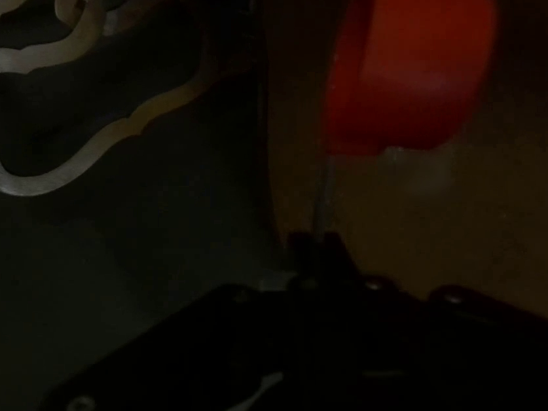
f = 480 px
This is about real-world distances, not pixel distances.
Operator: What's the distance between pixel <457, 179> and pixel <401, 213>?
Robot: Around 4.8 cm, point to point.
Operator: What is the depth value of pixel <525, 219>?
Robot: I'd estimate 24.4 cm.
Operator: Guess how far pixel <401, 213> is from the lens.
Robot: The camera is 30.2 cm from pixel <401, 213>.
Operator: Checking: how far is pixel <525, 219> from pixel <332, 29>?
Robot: Best guess: 13.7 cm.
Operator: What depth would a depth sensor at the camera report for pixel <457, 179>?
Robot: About 26.0 cm from the camera.
